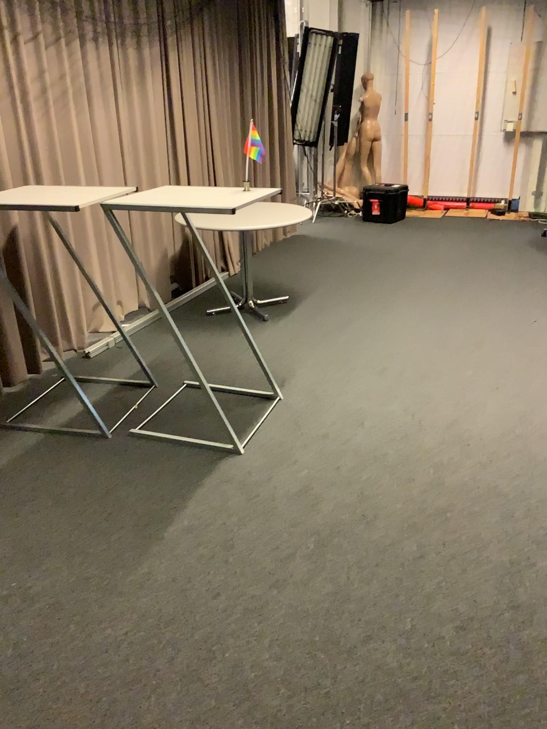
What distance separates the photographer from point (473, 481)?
2.51 metres

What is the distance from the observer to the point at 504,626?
182 centimetres

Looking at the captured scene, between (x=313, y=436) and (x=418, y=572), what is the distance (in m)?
0.97

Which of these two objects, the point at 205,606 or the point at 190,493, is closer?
the point at 205,606

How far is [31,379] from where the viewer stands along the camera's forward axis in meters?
3.50

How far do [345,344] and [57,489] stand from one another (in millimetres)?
2059

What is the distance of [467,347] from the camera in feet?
12.6

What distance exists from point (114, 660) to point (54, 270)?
2.49 meters

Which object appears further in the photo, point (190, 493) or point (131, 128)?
point (131, 128)

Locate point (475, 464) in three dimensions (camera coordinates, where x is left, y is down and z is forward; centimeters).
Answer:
(-88, 47, 262)

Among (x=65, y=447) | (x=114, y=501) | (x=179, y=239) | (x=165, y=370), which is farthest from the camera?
(x=179, y=239)

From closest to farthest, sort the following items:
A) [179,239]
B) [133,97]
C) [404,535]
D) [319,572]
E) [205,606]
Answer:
[205,606] < [319,572] < [404,535] < [133,97] < [179,239]

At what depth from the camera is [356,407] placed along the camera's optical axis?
123 inches

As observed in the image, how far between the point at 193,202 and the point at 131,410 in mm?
1118

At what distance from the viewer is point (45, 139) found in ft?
11.2

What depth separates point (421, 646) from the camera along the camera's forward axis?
1.76 metres

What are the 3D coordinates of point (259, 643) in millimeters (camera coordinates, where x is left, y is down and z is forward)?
(38, 844, 1780)

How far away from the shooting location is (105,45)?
3.82 meters

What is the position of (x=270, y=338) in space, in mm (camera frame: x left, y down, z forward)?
(11, -118, 4062)

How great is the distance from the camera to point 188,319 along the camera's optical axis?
4449 millimetres

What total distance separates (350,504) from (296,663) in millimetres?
777

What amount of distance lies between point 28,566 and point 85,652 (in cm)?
46
